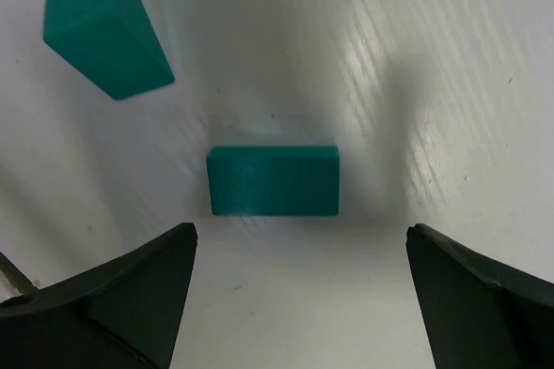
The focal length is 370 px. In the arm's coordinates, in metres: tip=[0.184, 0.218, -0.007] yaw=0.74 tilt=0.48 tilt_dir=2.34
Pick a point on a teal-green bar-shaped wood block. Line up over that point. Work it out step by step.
Teal-green bar-shaped wood block: pixel (97, 23)
Spot straight below the gripper: (301, 218)
Error right in the image ≈ -0.060 m
Error up in the image ≈ 0.078 m
Image right, in the arm's axes = (cos(yaw), sin(yaw)) = (cos(0.74), sin(0.74)) = (0.738, 0.674)
Image up, in the arm's axes = (-sin(yaw), cos(yaw)) = (-0.674, 0.738)
Move = error right * image right + error up * image up = -0.060 * (0.738, 0.674) + 0.078 * (-0.674, 0.738) = (-0.097, 0.017) m
Goal = tip + move = (0.184, 0.218) + (-0.097, 0.017) = (0.087, 0.235) m
Distance to move = sqrt((-0.097)^2 + 0.017^2) = 0.098 m
Already lined up (within 0.02 m)? 0.098 >= 0.02, so no
